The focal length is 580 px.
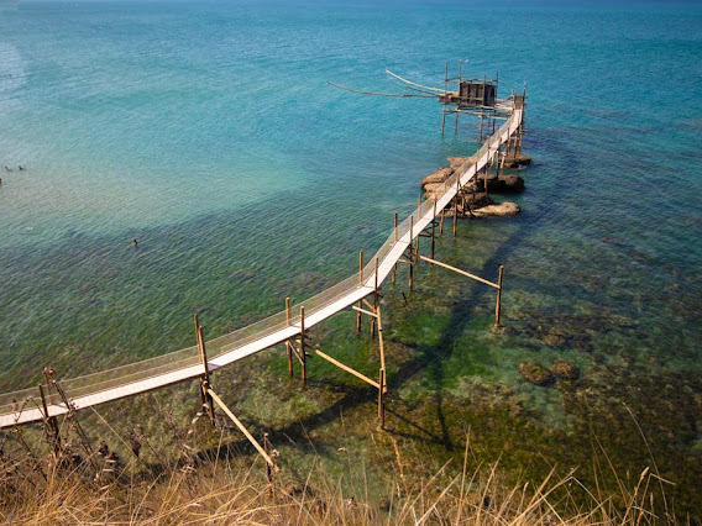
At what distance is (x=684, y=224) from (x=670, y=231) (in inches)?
63.7

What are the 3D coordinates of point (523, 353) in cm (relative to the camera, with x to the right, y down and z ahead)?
(739, 390, 2503)

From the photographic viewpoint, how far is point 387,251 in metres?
28.8

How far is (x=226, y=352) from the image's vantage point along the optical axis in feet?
70.9

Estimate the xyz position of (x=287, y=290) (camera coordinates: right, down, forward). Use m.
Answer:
(-3.30, 1.44, 30.13)

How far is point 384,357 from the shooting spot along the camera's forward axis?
82.2 ft

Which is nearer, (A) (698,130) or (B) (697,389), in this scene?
(B) (697,389)

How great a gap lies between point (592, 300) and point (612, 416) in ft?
28.3

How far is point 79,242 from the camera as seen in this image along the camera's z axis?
117 feet

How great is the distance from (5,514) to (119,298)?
75.5ft

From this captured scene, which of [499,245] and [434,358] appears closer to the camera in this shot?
[434,358]

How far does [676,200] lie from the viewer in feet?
132

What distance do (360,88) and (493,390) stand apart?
63.4 meters

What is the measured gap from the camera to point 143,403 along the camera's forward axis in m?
22.5

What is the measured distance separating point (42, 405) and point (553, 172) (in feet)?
133

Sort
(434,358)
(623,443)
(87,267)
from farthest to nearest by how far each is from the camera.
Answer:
(87,267), (434,358), (623,443)

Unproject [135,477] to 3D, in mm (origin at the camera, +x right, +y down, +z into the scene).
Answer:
(-7003, 6962, 18823)

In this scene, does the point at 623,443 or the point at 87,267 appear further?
the point at 87,267

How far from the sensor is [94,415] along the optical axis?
71.8 feet

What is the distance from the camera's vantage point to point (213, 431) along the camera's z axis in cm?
2112

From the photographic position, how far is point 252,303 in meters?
29.1

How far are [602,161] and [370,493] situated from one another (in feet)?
130

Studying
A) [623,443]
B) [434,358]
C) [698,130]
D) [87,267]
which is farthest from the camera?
[698,130]
